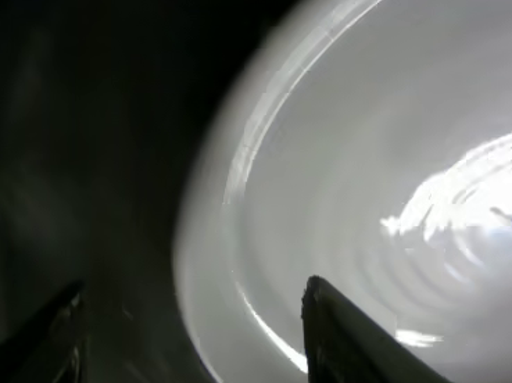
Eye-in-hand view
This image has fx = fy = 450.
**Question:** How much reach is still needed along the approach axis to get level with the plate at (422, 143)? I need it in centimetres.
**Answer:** around 3.4cm

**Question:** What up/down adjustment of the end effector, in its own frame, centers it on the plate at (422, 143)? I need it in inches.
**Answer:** up 0.8in

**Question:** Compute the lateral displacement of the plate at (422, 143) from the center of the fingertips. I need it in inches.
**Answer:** right 2.3in

